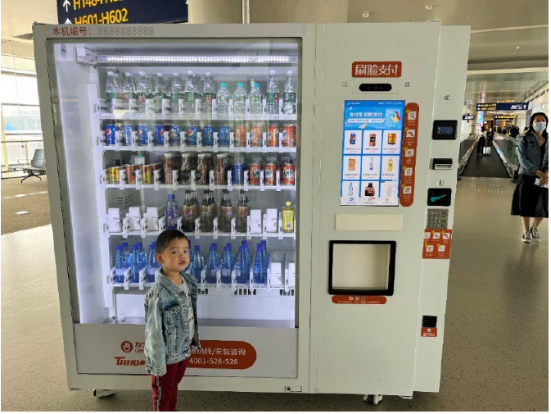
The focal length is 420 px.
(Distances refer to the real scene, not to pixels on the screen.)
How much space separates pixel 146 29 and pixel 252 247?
5.07 ft

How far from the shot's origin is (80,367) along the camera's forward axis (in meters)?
2.49

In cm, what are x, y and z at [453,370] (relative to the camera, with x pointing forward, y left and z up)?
(288, -123, -113)

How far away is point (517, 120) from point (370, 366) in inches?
1575

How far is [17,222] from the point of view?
7312 millimetres

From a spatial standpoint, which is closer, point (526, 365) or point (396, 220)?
point (396, 220)

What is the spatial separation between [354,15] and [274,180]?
6847mm

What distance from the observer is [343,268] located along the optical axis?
7.76 feet

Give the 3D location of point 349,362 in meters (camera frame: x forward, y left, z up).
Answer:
(2.41, -0.42, -0.89)

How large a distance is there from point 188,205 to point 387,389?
65.6 inches

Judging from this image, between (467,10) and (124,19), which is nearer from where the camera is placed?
(124,19)

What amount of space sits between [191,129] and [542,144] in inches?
195

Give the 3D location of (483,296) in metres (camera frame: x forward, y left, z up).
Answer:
(4.10, -2.03, -0.87)

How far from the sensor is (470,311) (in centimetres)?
378

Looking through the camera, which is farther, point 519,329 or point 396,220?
point 519,329

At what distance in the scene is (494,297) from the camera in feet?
13.3

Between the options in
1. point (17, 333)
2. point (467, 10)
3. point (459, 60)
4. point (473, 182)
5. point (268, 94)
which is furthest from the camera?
point (473, 182)

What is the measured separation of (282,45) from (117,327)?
6.04 ft

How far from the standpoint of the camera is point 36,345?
3.24m

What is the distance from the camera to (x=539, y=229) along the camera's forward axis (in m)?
6.65

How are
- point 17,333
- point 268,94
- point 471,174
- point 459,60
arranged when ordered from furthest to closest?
point 471,174, point 17,333, point 268,94, point 459,60

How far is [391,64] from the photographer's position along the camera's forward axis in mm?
2081

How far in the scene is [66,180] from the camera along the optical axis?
226cm
